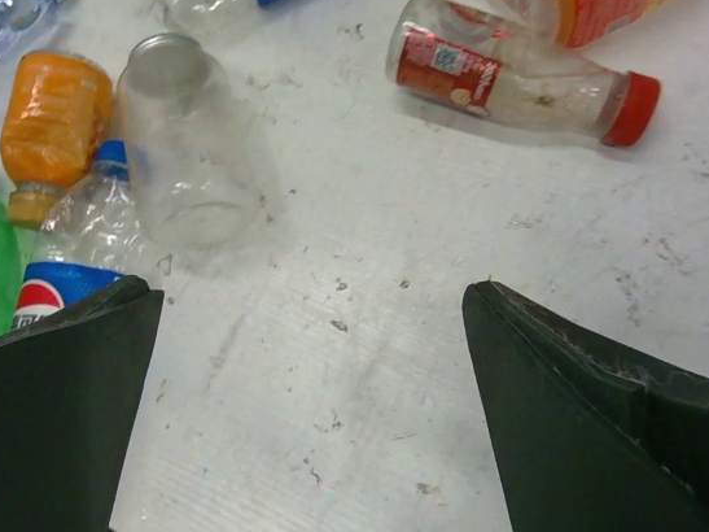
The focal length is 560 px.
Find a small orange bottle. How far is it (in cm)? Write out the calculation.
Location: (58, 110)
Endpoints: (29, 227), (73, 55)
Size in the image = √((73 − 29)² + (227 − 55)²) = 178 px
True size ≈ 11.8 cm
Distance = focal length × true size / size in the image = 560 × 11.8 / 178 = 37.1 cm
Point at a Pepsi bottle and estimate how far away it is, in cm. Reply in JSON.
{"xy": [88, 245], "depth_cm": 35.8}
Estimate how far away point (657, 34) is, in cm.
35.0
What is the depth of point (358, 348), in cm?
32.0
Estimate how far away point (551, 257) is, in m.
0.315
